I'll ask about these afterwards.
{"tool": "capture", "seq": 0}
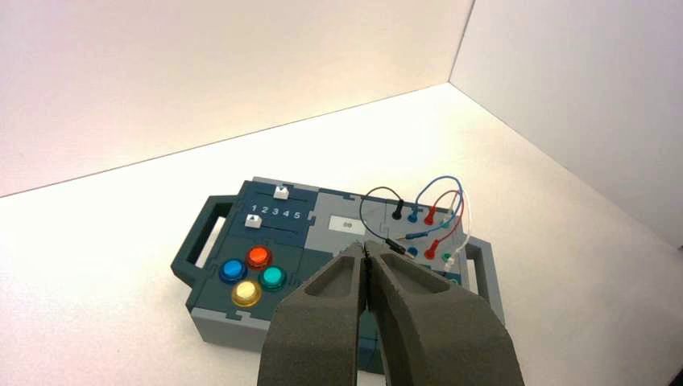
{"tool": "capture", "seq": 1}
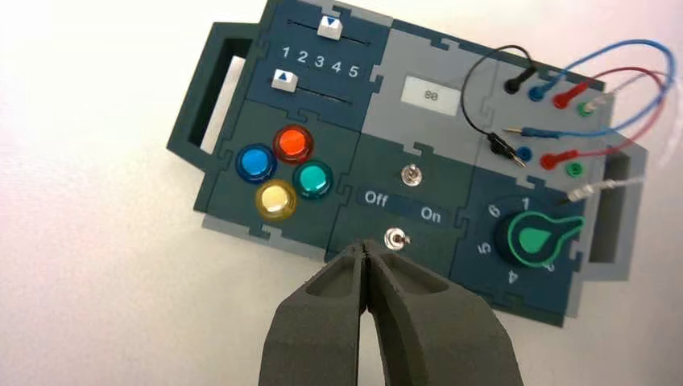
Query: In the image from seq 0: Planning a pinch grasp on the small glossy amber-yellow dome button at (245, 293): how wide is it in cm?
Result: 3
